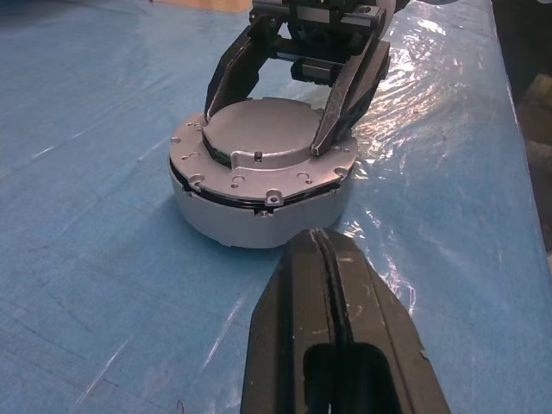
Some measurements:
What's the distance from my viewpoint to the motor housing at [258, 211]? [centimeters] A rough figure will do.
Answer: 14
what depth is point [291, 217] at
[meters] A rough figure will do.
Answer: 0.14
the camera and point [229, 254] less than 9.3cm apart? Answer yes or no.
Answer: no
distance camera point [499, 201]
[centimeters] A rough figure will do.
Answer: 21
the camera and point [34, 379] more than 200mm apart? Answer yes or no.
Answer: no
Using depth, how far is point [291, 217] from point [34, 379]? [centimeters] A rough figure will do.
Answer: 12
